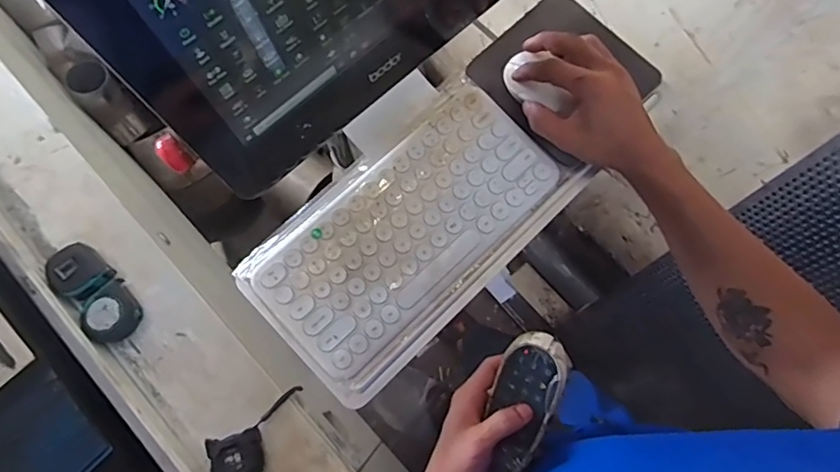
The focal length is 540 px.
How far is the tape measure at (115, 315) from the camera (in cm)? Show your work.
Edges: (83, 332), (134, 297)
Physical size ≈ 9.1 cm
Size in the image = sqrt((134 - 83)^2 + (332 - 297)^2) = 62 px
Distance from the camera = focal length * physical size / size in the image = 540 * 9.1 / 62 = 79.3 cm
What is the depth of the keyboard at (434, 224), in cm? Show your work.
Edges: (292, 350), (518, 126)
Physical size ≈ 29.5 cm
Size in the image = sqrt((518 - 292)^2 + (350 - 126)^2) = 318 px
Distance from the camera = focal length * physical size / size in the image = 540 * 29.5 / 318 = 50.1 cm
